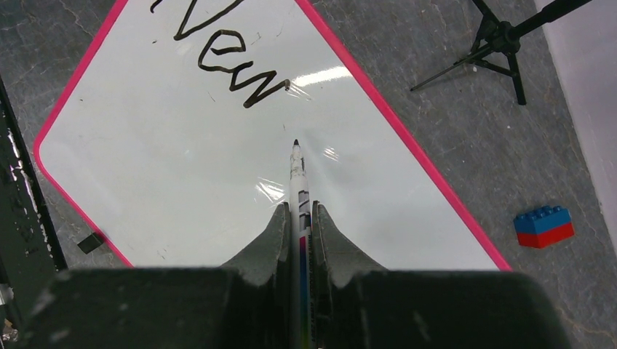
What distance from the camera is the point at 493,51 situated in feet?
1.313

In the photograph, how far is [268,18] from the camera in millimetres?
183

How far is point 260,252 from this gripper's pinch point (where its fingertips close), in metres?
0.064

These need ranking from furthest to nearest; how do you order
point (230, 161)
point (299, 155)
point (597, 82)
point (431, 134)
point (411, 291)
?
point (597, 82), point (431, 134), point (230, 161), point (299, 155), point (411, 291)

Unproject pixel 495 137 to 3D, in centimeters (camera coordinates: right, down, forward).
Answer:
(27.0, -5.4, 44.9)

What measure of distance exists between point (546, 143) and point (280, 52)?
475 mm

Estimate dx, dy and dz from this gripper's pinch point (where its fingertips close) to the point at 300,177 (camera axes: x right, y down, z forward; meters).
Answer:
(-0.002, -0.016, 0.013)

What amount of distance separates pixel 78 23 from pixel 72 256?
240 mm

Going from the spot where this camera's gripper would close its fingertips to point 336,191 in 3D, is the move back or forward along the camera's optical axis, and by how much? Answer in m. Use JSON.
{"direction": "forward", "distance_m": 0.061}

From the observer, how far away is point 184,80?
0.214 meters

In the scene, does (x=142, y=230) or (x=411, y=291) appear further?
(x=142, y=230)

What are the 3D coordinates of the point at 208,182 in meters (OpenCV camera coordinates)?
(-0.074, 0.005, 0.238)

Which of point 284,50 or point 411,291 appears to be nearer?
point 411,291

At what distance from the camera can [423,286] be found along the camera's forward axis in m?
0.033

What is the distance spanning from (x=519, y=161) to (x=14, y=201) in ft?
2.023

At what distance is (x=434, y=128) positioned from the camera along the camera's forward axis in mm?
425

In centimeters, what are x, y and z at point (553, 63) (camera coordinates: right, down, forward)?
(38.9, -17.7, 49.3)

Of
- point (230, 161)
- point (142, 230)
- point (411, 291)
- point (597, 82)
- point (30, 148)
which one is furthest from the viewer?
point (597, 82)

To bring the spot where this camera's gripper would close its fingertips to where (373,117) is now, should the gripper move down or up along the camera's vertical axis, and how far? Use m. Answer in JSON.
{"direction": "up", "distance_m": 0.051}

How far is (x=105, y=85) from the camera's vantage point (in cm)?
23.3

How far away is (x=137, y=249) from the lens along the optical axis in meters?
0.287

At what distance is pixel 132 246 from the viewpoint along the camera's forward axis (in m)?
0.287

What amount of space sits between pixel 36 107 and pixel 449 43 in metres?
0.502

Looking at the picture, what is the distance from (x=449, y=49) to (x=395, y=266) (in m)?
0.357

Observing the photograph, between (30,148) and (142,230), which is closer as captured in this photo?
(142,230)

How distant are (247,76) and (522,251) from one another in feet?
1.508

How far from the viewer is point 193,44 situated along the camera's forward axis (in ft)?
0.664
